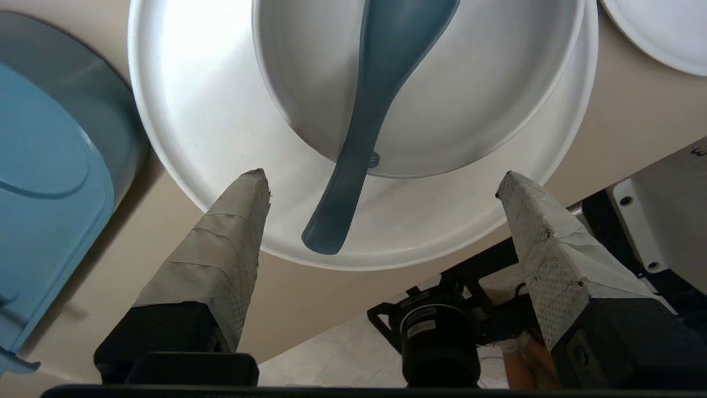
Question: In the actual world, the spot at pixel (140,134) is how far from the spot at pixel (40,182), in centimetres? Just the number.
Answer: 6.6

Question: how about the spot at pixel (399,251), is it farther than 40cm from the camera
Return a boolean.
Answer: False

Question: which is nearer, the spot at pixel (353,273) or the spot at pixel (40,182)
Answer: spot at pixel (40,182)

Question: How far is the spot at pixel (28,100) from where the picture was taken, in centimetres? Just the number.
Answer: 17.2

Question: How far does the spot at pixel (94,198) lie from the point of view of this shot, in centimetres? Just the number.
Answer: 21.0

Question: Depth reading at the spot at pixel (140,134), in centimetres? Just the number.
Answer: 19.9

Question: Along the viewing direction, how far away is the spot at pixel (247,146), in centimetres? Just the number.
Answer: 21.5

